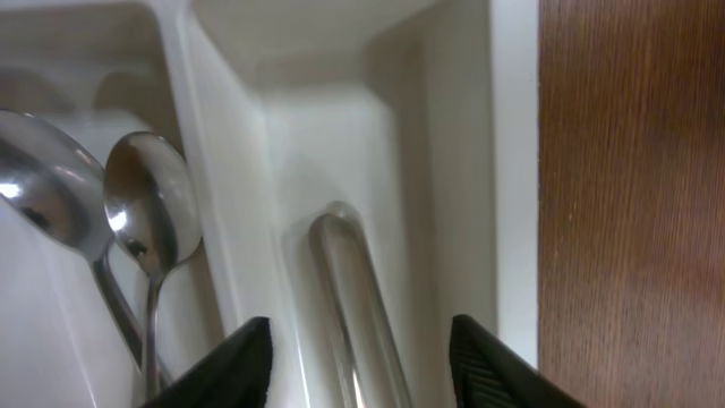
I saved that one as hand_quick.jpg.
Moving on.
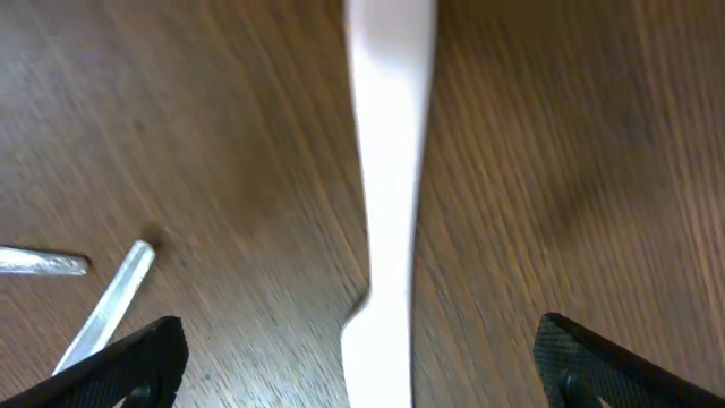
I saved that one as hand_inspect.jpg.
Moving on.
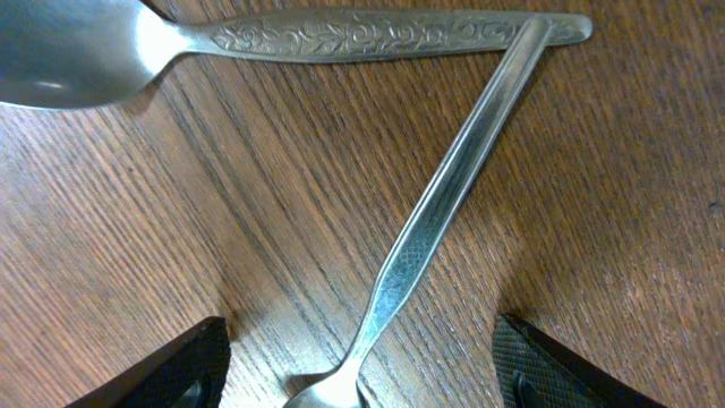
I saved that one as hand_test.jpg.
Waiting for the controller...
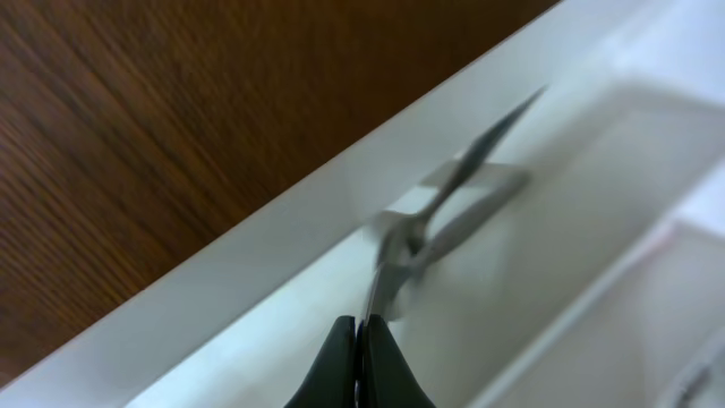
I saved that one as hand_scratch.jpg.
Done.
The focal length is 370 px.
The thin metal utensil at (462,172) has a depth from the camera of one hundred fifty-five millimetres.
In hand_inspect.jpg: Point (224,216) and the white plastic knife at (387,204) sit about fifty-two millimetres from each other.
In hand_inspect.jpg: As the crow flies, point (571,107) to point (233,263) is one hundred fifteen millimetres.
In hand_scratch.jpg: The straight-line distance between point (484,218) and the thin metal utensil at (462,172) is twenty-three millimetres.
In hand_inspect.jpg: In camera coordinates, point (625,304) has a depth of one hundred twenty-one millimetres.
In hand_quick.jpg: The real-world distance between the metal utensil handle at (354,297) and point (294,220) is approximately forty-eight millimetres.
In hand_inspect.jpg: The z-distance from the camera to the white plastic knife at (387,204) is one hundred fourteen millimetres.
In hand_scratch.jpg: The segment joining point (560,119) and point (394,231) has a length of ninety-four millimetres.
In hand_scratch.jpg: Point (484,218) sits one hundred sixty-two millimetres from the camera.
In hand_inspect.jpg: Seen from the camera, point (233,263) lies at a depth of one hundred twenty-one millimetres.
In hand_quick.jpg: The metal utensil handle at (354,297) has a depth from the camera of one hundred eighty millimetres.
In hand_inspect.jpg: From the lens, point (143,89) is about one hundred nine millimetres away.
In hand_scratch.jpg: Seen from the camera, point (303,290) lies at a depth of one hundred forty millimetres.
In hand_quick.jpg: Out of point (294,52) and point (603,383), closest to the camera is point (294,52).
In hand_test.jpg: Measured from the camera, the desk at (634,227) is ninety-one millimetres away.
